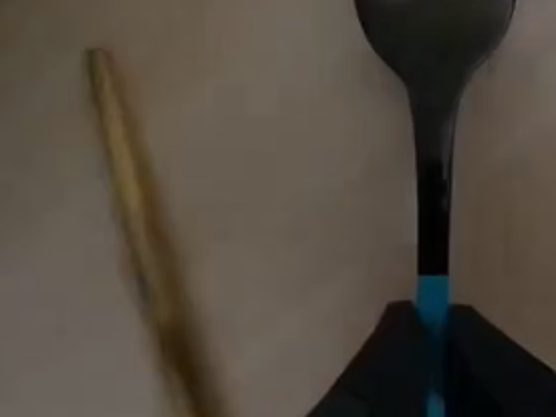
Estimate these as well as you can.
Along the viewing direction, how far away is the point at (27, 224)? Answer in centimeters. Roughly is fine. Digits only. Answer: 13
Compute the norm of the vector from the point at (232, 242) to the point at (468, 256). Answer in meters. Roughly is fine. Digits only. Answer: 0.04
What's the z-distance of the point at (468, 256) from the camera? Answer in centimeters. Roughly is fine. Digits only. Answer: 11
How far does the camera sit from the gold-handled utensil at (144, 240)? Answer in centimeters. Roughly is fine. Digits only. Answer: 13
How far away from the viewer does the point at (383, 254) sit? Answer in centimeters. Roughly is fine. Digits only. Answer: 12
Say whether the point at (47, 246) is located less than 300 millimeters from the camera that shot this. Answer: Yep.
